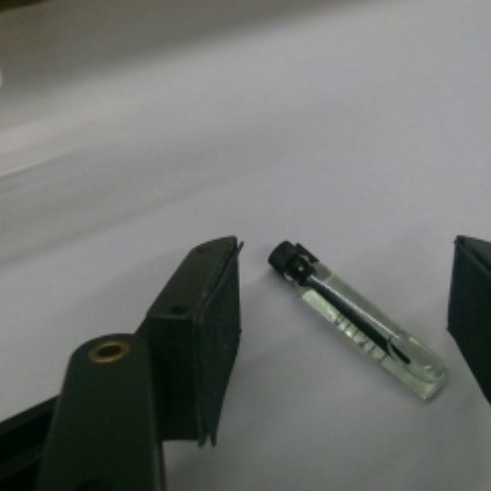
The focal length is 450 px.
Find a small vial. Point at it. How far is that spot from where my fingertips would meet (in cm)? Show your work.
Where the fingertips would meet: pixel (339, 275), depth ≈ 11.4 cm
Small vial: pixel (375, 332), depth ≈ 11.0 cm
Forward = object depth - fingertip depth = 11.0 - 11.4 = -0.4 cm
Right of the fingertips ≈ 0.9 cm
Down from the fingertips ≈ 1.4 cm
Total distance = √(forward² + right² + down²) = √((-0.4)² + 0.9² + 1.4²) = 1.7 cm
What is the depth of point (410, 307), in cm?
12.0
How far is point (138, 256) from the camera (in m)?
0.119
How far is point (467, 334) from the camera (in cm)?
9.8
